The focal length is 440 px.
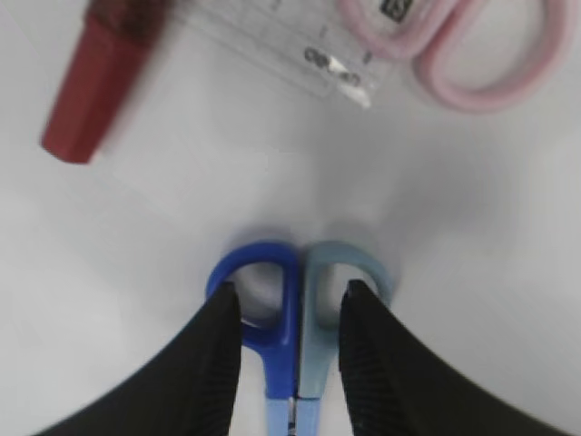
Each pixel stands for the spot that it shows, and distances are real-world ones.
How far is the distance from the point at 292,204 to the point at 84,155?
5.2 cm

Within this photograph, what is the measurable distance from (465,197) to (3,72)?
117mm

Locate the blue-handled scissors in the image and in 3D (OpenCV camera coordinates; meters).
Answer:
(292, 310), at (0.000, 0.031, 0.126)

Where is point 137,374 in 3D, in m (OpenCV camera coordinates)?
(-0.026, 0.029, 0.076)

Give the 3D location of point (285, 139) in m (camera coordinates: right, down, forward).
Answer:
(-0.002, -0.015, 0.111)

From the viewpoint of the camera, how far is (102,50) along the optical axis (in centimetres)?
9.0

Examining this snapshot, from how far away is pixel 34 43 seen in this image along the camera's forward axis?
0.329ft

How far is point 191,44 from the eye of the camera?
0.330 feet

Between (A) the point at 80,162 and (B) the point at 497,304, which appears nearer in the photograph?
(A) the point at 80,162

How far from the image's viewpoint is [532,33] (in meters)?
0.099

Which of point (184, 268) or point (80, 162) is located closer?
point (80, 162)

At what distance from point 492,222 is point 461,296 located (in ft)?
0.085

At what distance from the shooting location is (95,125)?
0.099 m

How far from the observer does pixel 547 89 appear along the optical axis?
0.106 m

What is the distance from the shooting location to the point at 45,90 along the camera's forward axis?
0.345 feet

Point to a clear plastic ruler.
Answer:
[282,46]

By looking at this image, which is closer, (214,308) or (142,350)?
(214,308)

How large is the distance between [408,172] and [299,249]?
1.45 inches

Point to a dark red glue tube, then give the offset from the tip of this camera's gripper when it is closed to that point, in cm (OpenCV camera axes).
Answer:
[95, 82], offset (-4.0, -5.0, -2.8)

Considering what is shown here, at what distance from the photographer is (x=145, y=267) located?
5.08 inches
